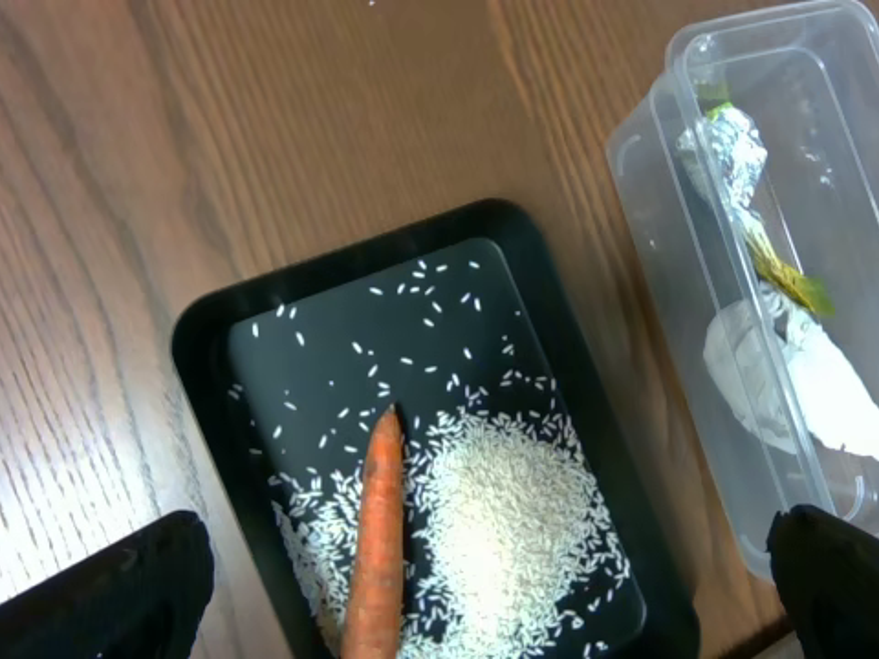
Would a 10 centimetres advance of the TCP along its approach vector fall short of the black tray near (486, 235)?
Yes
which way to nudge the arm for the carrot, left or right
Left
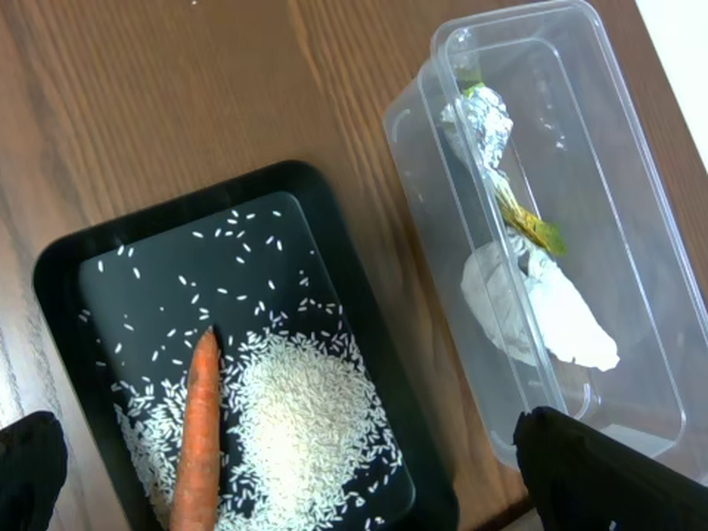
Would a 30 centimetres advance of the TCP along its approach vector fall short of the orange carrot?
No
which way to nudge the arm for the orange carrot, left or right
Left
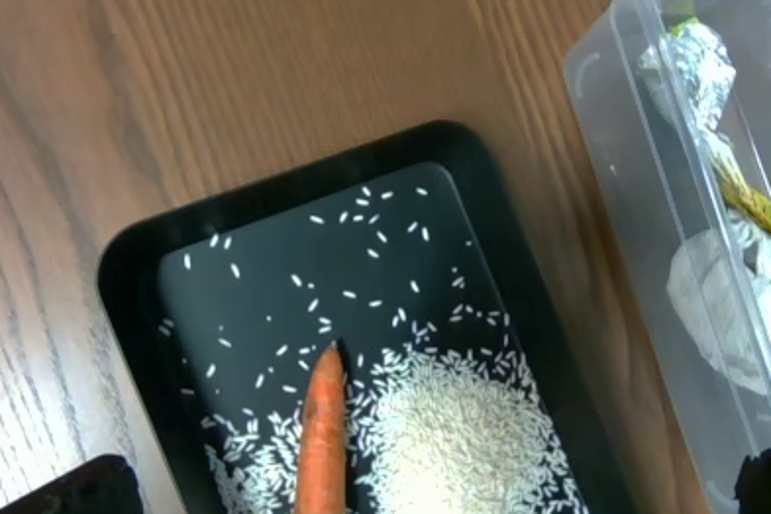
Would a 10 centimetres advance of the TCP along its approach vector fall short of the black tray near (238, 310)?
Yes
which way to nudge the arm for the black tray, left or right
Left
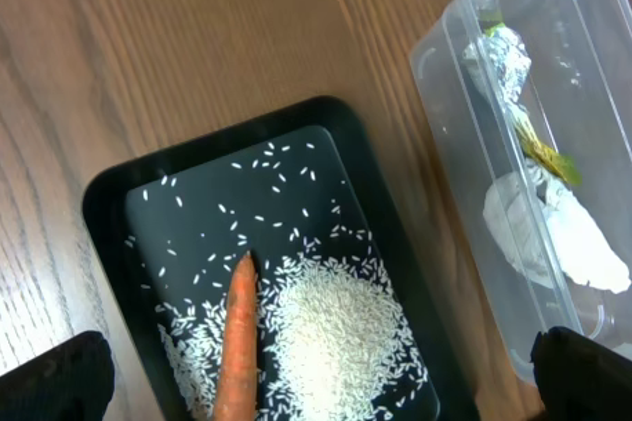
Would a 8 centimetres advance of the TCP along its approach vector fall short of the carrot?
Yes
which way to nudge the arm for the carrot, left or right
Left
